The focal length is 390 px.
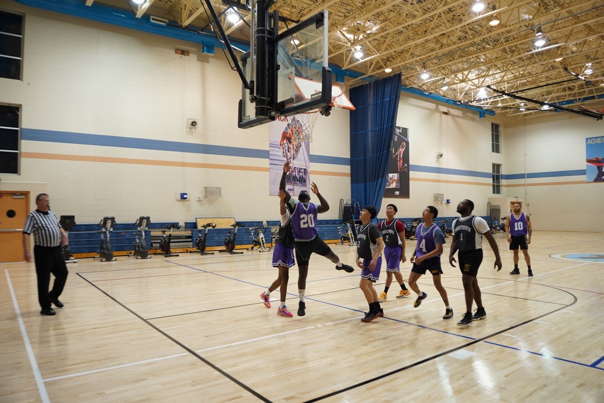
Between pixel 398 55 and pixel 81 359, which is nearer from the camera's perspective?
pixel 81 359

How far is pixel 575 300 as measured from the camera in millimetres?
6527

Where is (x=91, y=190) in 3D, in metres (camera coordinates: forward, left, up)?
(13.38, 7.28, 0.40)

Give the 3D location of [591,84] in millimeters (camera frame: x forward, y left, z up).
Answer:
(22641, -16948, 6822)

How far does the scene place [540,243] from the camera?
18547mm

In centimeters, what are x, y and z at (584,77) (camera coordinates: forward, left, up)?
(2064, -1510, 664)

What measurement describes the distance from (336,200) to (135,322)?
1552cm

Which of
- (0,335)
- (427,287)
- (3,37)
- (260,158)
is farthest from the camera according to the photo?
(260,158)

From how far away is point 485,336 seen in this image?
15.2 ft

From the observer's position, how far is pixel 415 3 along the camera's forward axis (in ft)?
48.6

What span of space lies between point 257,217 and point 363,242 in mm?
12006

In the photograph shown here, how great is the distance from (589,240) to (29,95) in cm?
2511

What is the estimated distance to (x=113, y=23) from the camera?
13820mm

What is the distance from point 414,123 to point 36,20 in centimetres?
1879

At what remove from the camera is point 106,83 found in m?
13.9

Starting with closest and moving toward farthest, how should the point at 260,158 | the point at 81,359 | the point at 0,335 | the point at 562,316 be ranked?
the point at 81,359, the point at 0,335, the point at 562,316, the point at 260,158

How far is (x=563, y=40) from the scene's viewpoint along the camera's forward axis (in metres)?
18.0

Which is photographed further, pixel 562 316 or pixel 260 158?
pixel 260 158

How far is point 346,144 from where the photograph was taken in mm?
20672

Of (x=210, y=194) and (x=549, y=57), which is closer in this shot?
(x=210, y=194)

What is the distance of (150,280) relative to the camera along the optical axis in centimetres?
876

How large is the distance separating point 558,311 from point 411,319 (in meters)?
2.35

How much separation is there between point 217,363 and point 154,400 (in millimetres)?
855
